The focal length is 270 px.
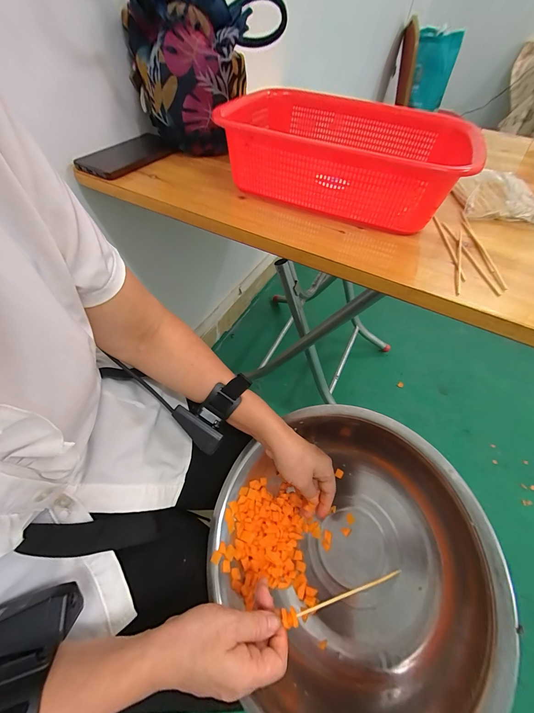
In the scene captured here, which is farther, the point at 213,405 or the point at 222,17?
the point at 222,17

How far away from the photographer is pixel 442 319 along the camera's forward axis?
1.128m

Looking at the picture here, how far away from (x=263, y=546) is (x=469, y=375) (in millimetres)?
1103

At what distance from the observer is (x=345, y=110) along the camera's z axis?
0.429m

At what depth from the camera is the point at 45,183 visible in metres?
0.170

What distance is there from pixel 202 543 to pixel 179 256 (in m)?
0.862

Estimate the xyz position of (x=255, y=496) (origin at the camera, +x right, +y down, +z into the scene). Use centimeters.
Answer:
(-1.6, 19.4, 37.3)

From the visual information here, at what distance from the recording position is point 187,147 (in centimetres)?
45.9

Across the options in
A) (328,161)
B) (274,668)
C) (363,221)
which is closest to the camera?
(274,668)

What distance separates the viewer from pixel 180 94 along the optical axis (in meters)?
0.401

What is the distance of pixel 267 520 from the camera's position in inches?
14.52

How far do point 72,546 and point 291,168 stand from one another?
471 millimetres

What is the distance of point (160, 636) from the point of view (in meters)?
0.216

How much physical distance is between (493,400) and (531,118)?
159.0cm

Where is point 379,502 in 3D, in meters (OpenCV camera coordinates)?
(0.145, 0.189, 0.348)

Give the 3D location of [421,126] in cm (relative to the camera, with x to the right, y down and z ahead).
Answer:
(23.5, -34.9, 40.9)

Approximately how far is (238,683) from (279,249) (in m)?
0.409

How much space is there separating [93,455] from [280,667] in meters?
0.251

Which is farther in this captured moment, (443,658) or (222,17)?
(222,17)

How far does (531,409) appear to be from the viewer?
1019 millimetres

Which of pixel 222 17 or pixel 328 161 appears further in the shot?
pixel 222 17

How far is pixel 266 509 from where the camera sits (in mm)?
376

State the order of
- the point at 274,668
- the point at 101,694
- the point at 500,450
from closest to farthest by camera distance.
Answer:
the point at 101,694, the point at 274,668, the point at 500,450
